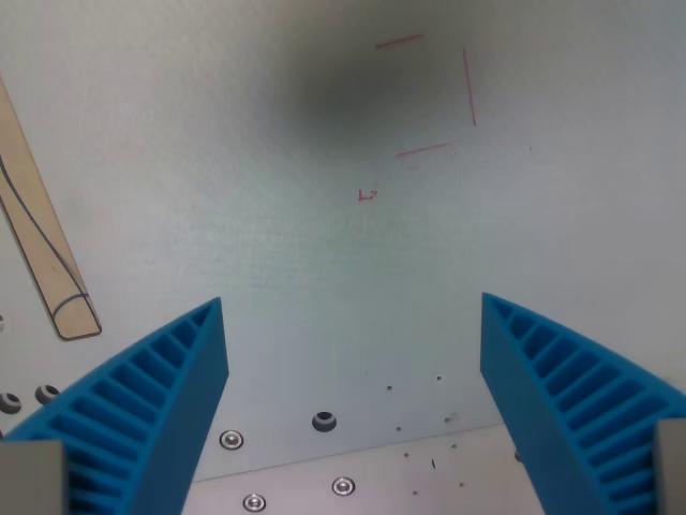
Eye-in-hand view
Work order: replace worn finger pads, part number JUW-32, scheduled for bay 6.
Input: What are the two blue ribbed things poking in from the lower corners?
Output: Gripper fingers
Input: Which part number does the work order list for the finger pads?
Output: The part number listed is JUW-32.
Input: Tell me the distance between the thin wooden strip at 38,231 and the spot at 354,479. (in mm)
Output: 333 mm
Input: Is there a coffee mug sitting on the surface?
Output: No, there is no coffee mug in view.
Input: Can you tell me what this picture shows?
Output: A robot gripper's two blue ribbed fingers hang over a mostly bare grey surface with a few red marks, some holes and metal fittings near the bottom, and a flat tan wooden piece at the left edge.
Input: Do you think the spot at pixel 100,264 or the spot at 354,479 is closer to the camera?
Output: the spot at pixel 100,264
